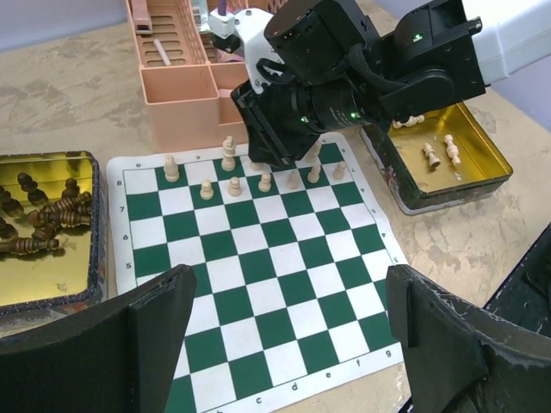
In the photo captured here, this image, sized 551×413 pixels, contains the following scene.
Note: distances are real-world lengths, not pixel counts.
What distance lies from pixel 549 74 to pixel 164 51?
0.688 meters

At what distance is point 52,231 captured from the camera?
16.43 inches

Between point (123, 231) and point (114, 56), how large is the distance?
0.315 m

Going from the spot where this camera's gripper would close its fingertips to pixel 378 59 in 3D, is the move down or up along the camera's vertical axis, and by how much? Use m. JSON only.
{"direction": "up", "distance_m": 0.144}

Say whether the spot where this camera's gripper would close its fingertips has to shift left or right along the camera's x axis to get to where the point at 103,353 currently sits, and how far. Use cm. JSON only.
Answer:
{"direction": "left", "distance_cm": 4.6}

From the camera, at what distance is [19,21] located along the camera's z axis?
586 mm

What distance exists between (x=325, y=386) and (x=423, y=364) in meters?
0.300

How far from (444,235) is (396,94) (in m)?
0.277

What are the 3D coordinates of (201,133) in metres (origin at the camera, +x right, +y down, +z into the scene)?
(-0.094, -0.095, 0.496)

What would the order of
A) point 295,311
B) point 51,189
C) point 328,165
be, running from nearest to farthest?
point 295,311 → point 51,189 → point 328,165

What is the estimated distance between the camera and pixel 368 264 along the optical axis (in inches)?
17.77

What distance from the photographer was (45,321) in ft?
1.225

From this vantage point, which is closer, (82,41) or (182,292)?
(182,292)

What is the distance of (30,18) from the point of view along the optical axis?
590 millimetres

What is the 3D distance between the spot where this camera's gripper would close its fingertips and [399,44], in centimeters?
22.8

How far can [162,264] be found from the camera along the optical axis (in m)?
0.423

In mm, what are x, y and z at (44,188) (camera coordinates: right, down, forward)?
(-265, -21, 454)

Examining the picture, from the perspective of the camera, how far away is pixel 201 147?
52.0 cm

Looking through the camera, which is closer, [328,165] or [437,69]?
[437,69]

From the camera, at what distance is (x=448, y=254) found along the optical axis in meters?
0.473

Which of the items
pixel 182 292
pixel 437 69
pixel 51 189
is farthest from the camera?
pixel 51 189

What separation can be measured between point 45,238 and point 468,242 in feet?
1.682

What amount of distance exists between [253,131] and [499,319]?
37.1cm

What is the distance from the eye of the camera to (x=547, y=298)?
444mm

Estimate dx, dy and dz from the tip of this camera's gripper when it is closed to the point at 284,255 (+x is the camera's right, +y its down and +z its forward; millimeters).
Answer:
(4, 33, 297)

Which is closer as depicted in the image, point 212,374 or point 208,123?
point 212,374

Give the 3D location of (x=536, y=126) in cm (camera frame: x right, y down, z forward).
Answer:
(49.3, -15.1, 64.7)
